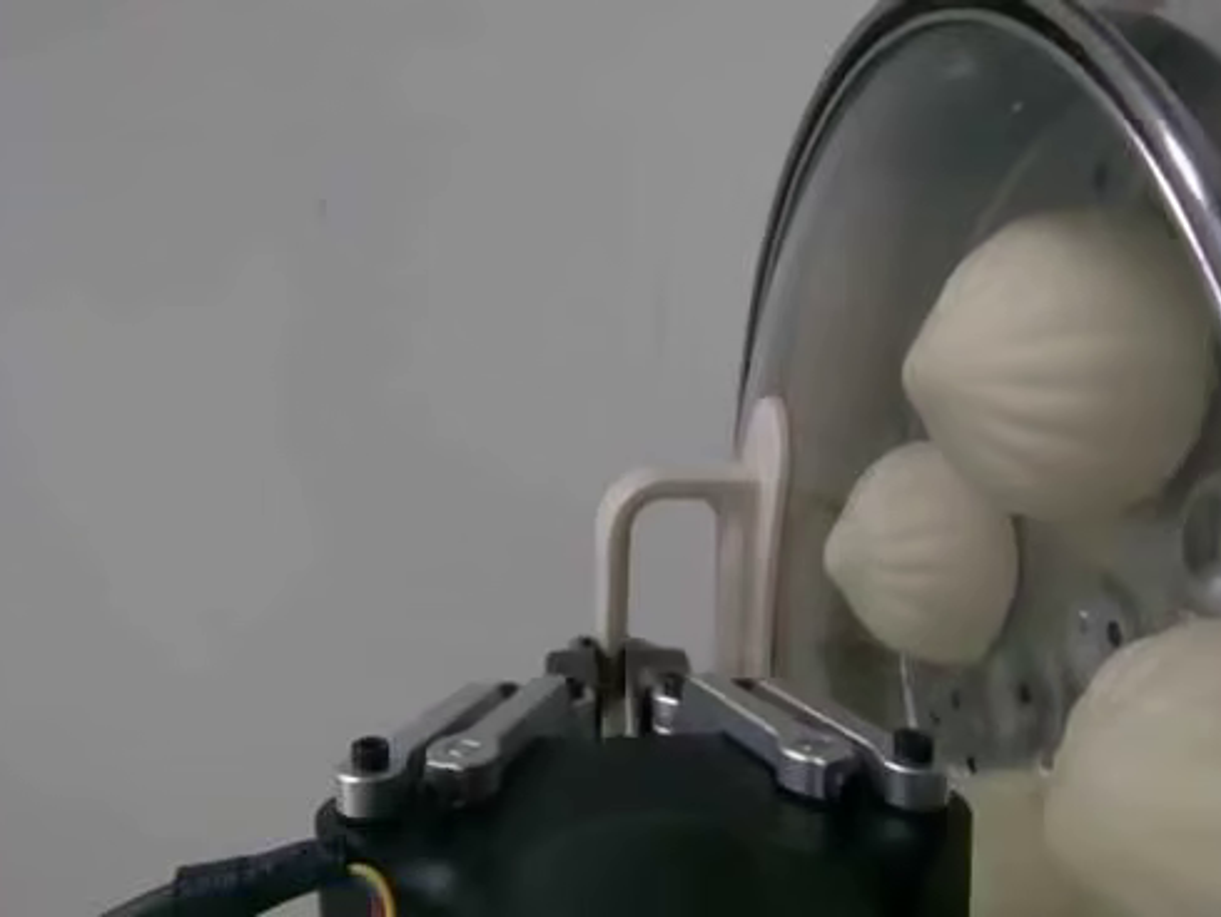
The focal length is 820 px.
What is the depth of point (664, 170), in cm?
51.9
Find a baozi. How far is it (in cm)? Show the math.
Position in the image: (923, 554)
Edge pixels: (852, 488), (995, 631)
Apparent size = √((995 − 852)² + (631 − 488)²) = 202 px
True size ≈ 6.5 cm
Depth = focal length × true size / apparent size = 820 × 6.5 / 202 = 26.4 cm
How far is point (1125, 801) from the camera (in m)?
0.152
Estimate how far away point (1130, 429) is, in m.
0.188
